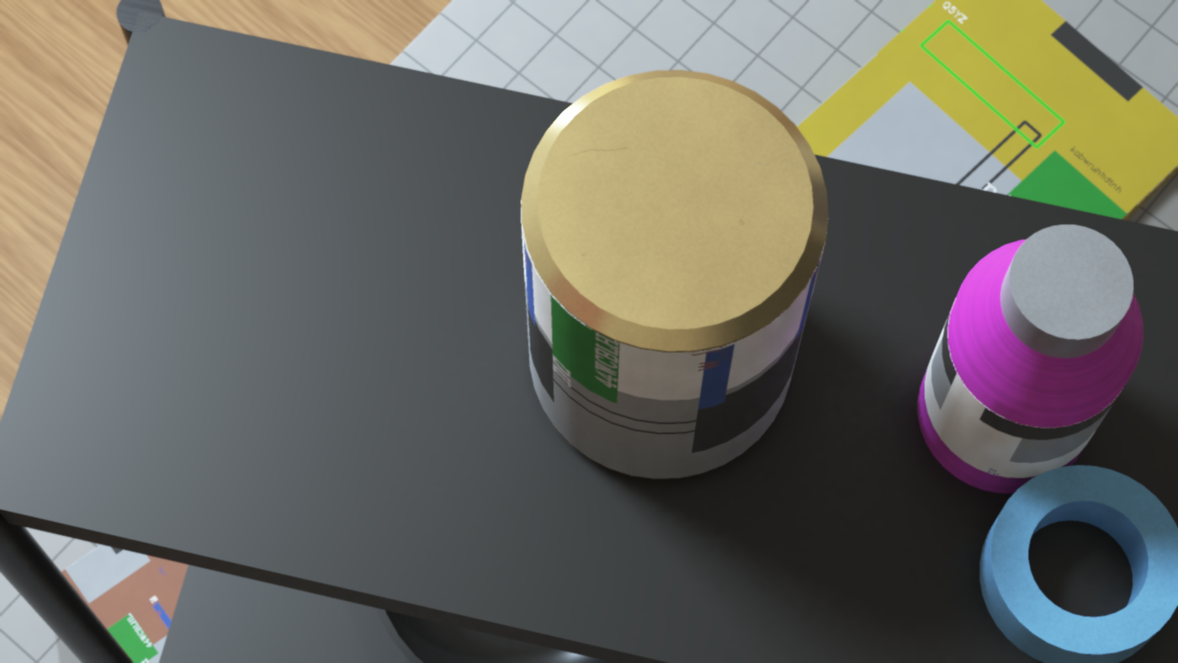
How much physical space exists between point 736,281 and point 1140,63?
83.7 centimetres

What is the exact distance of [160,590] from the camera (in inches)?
46.94

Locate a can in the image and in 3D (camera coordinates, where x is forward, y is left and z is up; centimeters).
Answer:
[669, 269], at (55.4, -1.9, 1.5)

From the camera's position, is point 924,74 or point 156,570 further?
point 924,74

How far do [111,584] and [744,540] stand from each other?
62.3 centimetres

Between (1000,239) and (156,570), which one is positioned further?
(156,570)

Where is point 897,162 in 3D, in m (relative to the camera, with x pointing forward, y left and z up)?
(1.288, -0.170, 0.093)

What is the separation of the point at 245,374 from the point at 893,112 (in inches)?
27.72

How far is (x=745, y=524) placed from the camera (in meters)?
0.65

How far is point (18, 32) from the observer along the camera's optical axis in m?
2.01

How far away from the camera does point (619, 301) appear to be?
55.1cm

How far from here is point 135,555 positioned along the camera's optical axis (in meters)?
1.20

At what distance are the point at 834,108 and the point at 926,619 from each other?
0.69 meters

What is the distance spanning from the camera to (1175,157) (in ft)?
4.23

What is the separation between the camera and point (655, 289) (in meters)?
0.55

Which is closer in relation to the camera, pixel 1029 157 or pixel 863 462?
pixel 863 462

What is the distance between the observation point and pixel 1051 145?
1.29 metres

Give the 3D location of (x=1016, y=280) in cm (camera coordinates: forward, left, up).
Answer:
(56.7, -10.3, 1.2)
